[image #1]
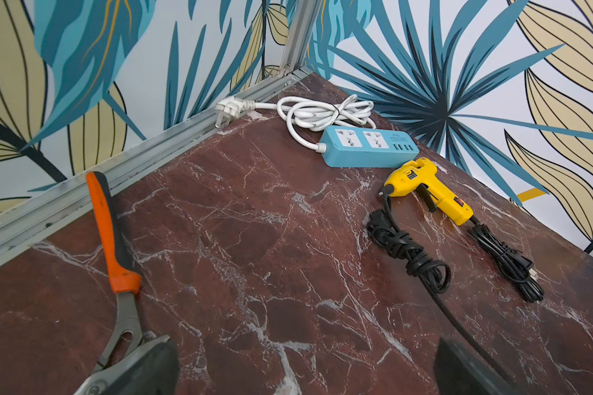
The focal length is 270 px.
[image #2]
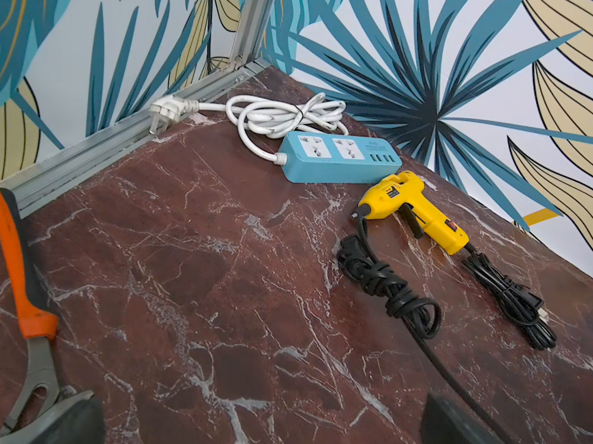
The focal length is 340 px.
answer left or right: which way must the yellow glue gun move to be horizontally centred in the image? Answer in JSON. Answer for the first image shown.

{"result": "left"}

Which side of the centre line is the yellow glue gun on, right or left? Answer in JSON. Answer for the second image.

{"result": "right"}

